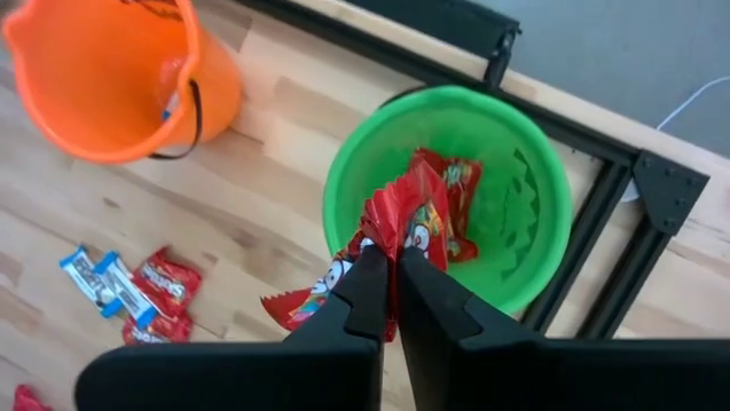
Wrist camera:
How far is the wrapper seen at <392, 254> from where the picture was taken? around 9.9 cm
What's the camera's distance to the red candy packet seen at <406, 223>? around 11.1 cm
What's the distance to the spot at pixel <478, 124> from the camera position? around 27.7 cm
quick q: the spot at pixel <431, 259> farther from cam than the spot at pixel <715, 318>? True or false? false
